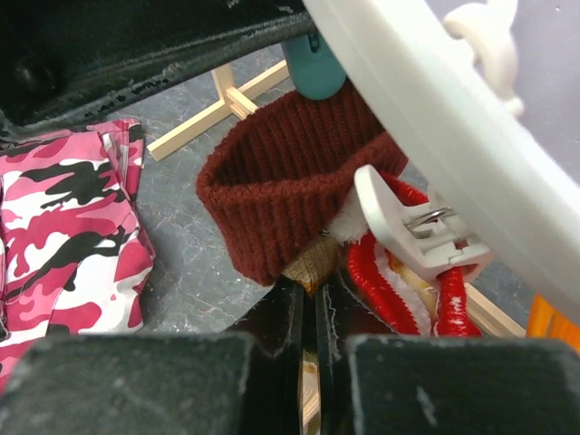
**What is the depth value of the spot at (290, 267) (cm)?**
Around 10.6 centimeters.

**Depth-wise, the spot at (72, 46) or the spot at (512, 281): which comes first?**
The spot at (72, 46).

**Range to the spot at (121, 303) (cm)?**
Around 41.0 centimeters.

**What is the direct line distance between the spot at (72, 46) and the spot at (512, 281) (cm)?**
Around 46.3 centimeters.

**Depth reading at the spot at (378, 193) (cm)?**
Around 8.4 centimeters.

